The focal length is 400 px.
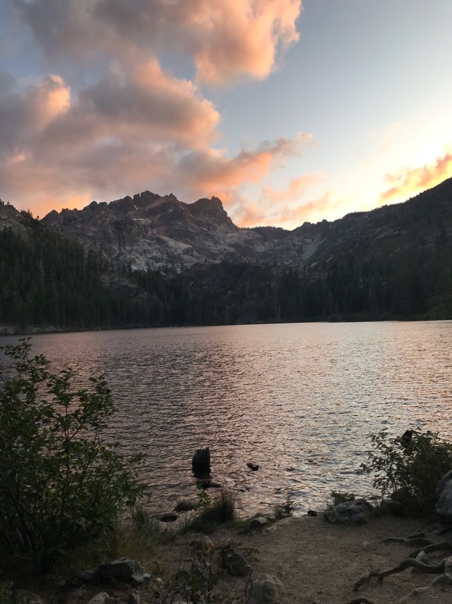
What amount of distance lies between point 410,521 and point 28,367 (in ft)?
54.6

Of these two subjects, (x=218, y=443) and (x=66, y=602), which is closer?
(x=66, y=602)

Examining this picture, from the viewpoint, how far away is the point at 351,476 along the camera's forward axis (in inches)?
979

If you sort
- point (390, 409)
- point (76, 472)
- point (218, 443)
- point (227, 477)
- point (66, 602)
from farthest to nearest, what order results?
point (390, 409) > point (218, 443) > point (227, 477) > point (76, 472) > point (66, 602)

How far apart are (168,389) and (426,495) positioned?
45.2m

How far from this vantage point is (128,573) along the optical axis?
39.2 feet

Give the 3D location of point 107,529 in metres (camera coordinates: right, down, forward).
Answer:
(-3.85, 7.35, 12.80)

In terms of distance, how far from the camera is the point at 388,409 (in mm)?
41125

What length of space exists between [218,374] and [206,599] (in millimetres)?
63649

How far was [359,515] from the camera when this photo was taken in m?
17.6

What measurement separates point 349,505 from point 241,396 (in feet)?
113

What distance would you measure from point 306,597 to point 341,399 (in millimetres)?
38292

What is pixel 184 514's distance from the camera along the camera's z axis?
68.5 feet

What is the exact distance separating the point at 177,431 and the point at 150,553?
23077mm

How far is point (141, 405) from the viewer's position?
48.1 meters

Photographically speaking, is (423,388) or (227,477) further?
(423,388)

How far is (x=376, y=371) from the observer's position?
67.0 metres

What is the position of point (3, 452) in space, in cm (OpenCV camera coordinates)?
(-644, 434, 1142)

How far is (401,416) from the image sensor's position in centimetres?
3794

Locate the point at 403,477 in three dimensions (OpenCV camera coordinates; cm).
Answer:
(812, 806, 1812)

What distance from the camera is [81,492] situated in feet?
42.1

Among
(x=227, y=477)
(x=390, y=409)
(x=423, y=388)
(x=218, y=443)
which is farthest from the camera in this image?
(x=423, y=388)

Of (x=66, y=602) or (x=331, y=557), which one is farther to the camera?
(x=331, y=557)
